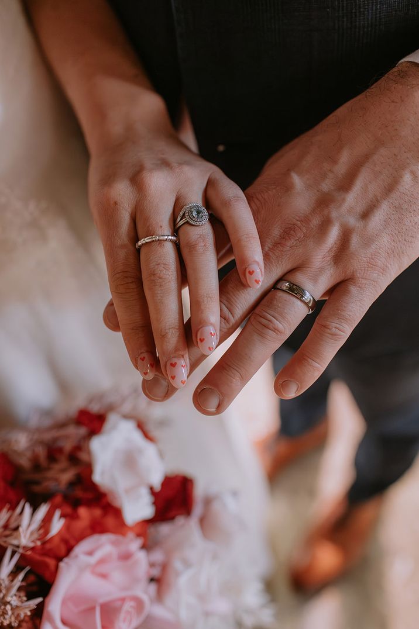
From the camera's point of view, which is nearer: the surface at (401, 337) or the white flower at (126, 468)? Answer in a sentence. Between the white flower at (126, 468) and the surface at (401, 337), the nearer to the camera turns out to be the white flower at (126, 468).
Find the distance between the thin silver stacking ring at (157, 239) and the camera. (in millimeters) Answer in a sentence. Measured from the camera, the thin silver stacking ring at (157, 239) is 345 mm away.
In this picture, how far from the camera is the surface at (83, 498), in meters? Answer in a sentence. The distance from the camera to the surface at (83, 498) is 0.368 m.
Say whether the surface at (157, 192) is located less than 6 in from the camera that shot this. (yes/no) no
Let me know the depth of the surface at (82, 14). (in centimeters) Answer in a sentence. The depth of the surface at (82, 14) is 42.0 cm.
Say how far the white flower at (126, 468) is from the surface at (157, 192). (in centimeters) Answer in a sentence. The distance of the white flower at (126, 468) from the surface at (157, 192) is about 14.2 cm.
